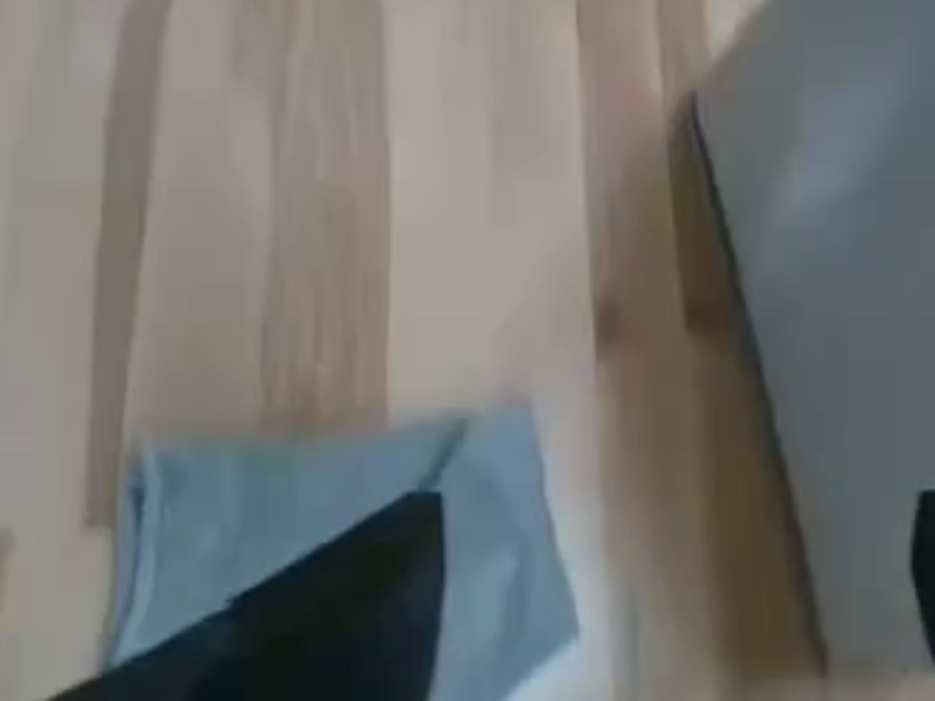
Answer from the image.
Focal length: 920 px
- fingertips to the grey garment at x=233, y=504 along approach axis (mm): 176
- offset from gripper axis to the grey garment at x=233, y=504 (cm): 13.0 left, 9.2 down
